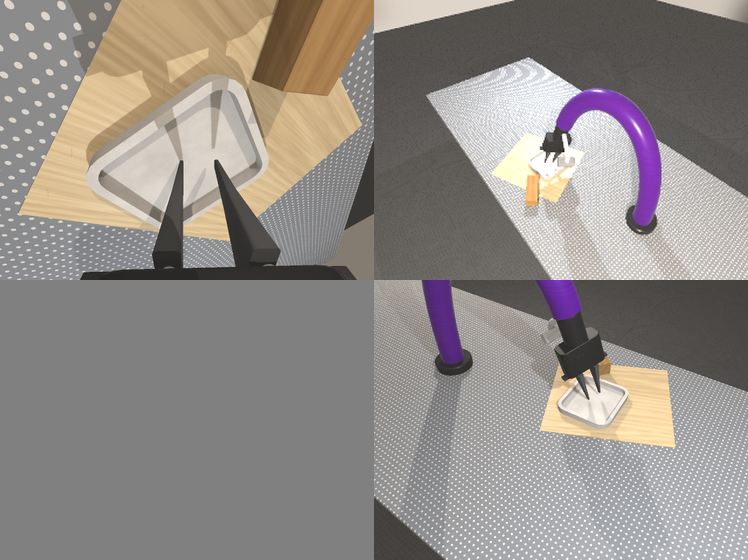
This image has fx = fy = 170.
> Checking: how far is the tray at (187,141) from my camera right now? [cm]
13.7cm
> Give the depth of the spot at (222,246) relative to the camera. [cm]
27.4cm
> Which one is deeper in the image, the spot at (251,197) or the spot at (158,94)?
the spot at (251,197)
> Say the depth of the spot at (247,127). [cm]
13.5cm
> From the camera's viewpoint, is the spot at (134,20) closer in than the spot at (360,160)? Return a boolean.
true
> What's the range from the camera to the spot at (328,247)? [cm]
48.9cm
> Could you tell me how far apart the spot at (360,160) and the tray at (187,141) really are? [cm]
28.6cm
